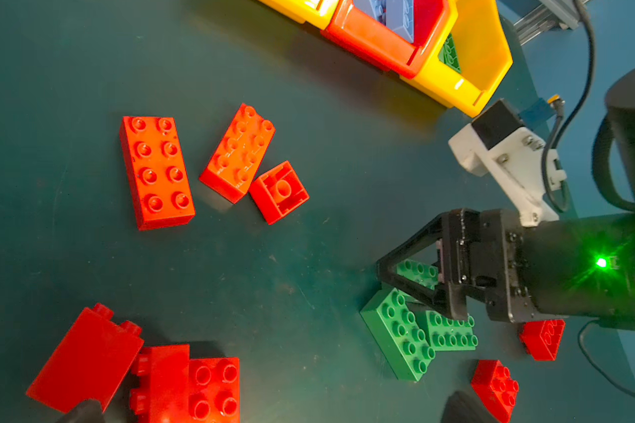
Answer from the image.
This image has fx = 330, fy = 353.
To line the red lego at (88, 364) up vertically with the green brick at (391, 321) in the picture, must the red lego at (88, 364) slide to the right?
Answer:
yes
In the camera image, which way does the gripper travel when it goes straight from the green brick at (391, 321) over to the red lego at (88, 364): right or left?
Answer:
left
